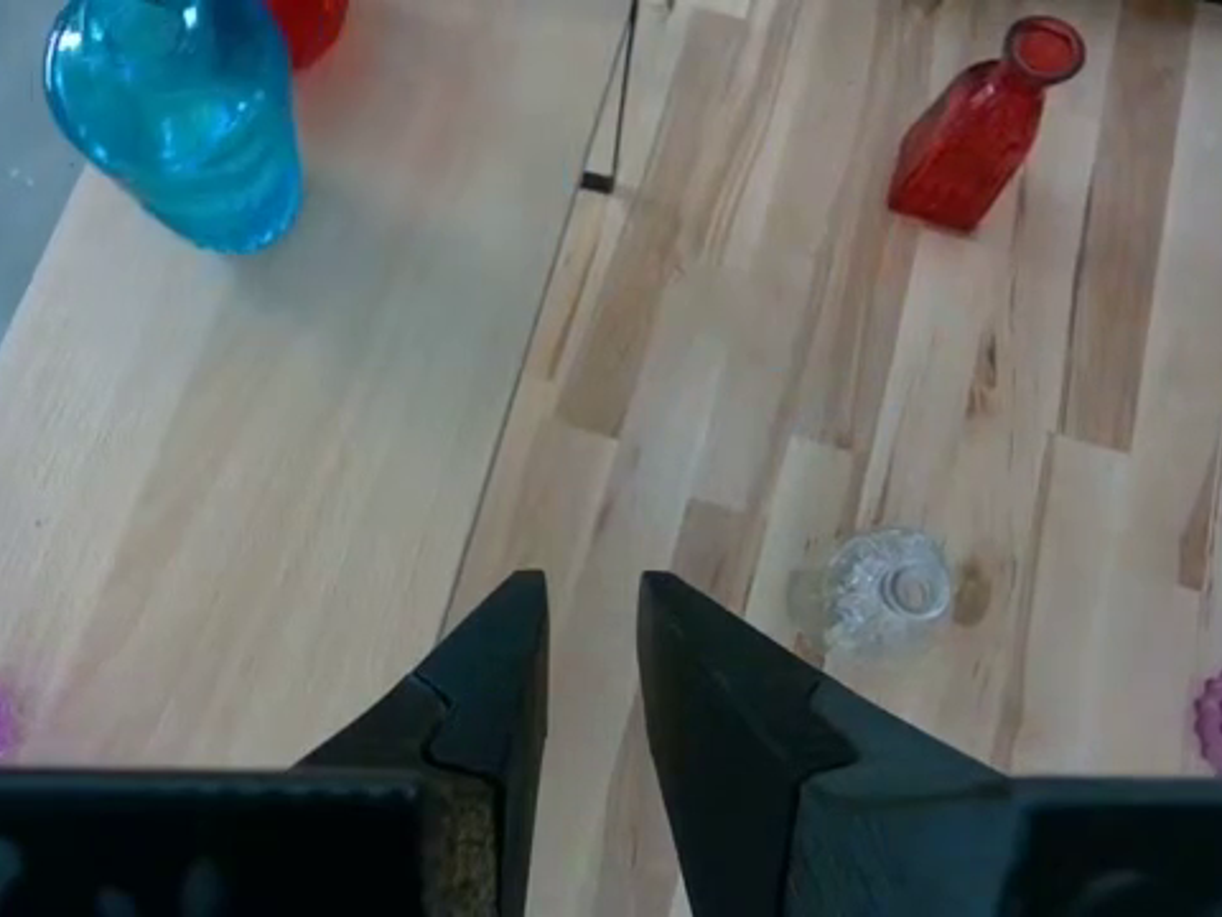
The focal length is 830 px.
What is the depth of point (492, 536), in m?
0.440
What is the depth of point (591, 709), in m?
0.417
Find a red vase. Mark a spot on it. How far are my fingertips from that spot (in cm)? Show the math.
Where the fingertips would meet: pixel (604, 609), depth: about 11.0 cm
Red vase: pixel (966, 143), depth: about 42.7 cm
Forward = object depth - fingertip depth = 42.7 - 11.0 = 31.7 cm
Right of the fingertips: about 21.9 cm
Down from the fingertips: about -18.7 cm
Distance = sqrt(forward^2 + right^2 + down^2) = sqrt(31.7^2 + 21.9^2 + (-18.7)^2) = 42.8 cm
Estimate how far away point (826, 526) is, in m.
0.436
